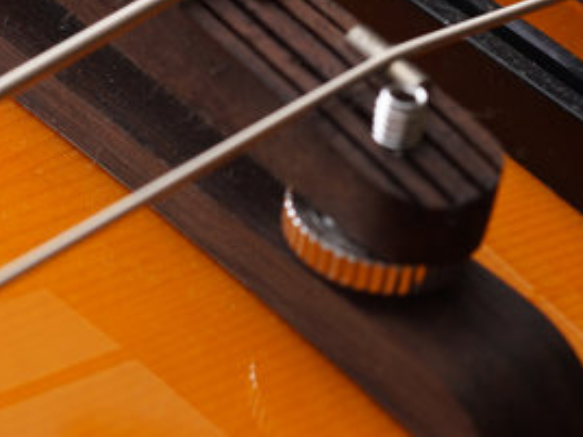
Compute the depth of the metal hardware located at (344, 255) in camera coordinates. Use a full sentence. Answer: The camera depth at the metal hardware located at (344, 255) is 7.6 in.
